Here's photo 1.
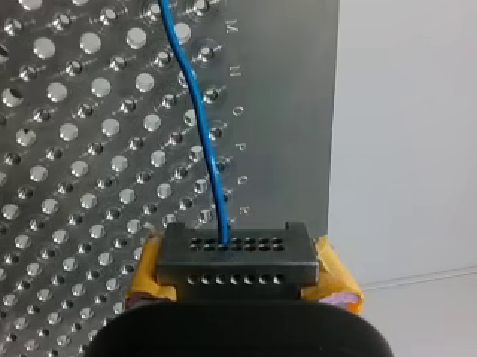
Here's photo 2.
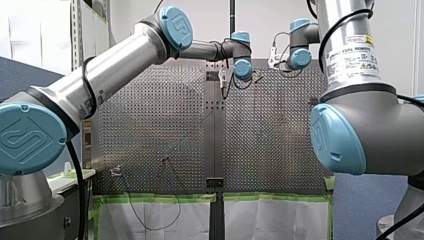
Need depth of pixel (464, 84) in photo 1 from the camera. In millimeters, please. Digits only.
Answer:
994
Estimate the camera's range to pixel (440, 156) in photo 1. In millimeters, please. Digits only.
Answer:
1085
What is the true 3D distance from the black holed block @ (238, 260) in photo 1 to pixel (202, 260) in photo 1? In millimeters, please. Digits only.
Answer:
9
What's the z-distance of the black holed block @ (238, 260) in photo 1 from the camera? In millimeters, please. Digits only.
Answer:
112
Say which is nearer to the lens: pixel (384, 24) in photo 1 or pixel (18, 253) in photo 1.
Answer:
pixel (18, 253) in photo 1
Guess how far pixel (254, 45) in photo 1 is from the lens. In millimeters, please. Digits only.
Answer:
209
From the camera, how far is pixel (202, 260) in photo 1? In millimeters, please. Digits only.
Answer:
112
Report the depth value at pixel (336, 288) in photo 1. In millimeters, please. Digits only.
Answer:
113
